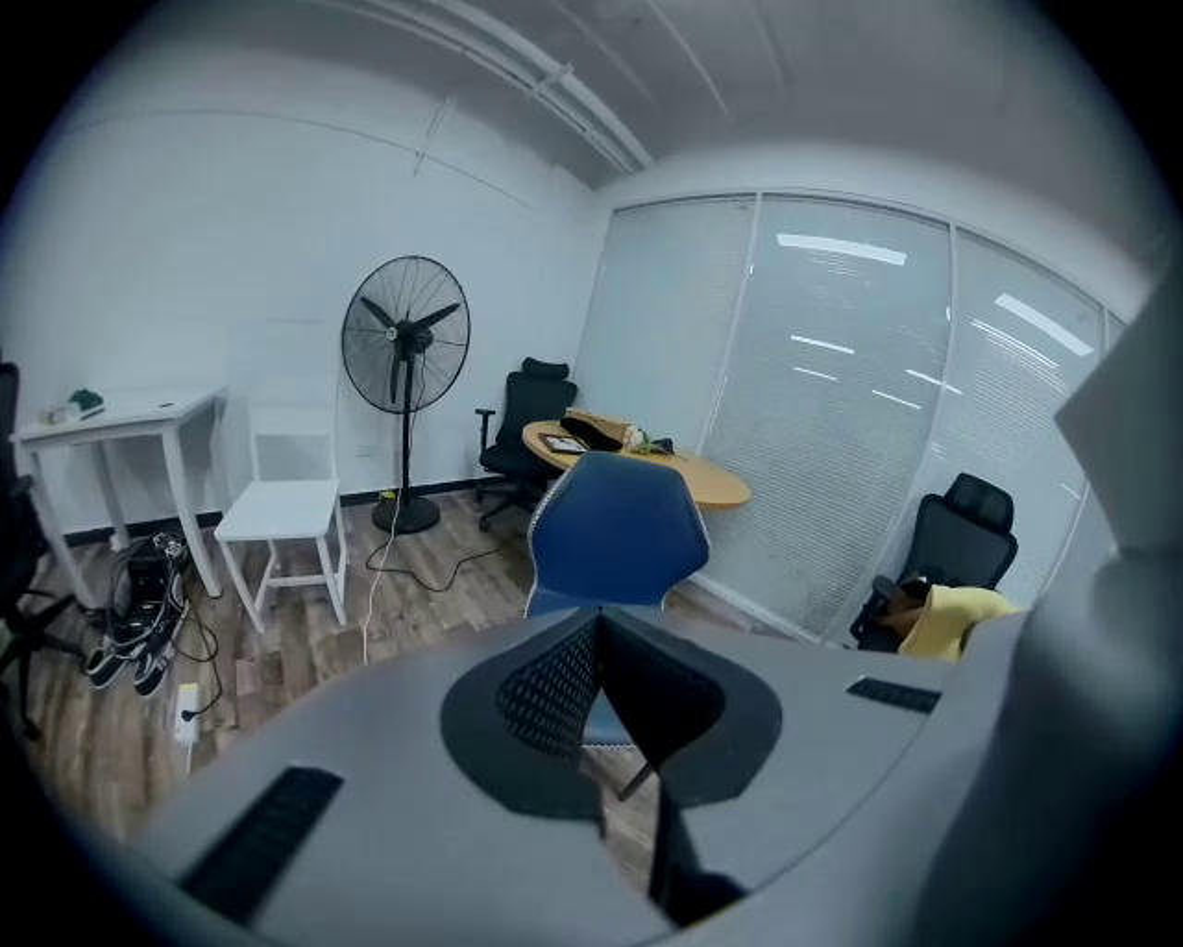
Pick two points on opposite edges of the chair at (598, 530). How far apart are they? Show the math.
True span ≈ 43.6 cm
Edge pixels: (528, 537), (703, 522)
Apparent span = sqrt((703 - 528)^2 + (537 - 522)^2) = 176 px
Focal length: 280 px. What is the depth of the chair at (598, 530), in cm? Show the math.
Distance = focal length * true span / apparent span = 280 * 43.6 / 176 = 69.4 cm
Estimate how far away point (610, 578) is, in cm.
70.1
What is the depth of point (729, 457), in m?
1.43
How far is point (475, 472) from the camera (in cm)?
201.3
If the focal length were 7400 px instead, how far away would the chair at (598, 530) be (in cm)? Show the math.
Distance = focal length * true span / apparent span = 7400 * 43.6 / 176 = 1833.2 cm
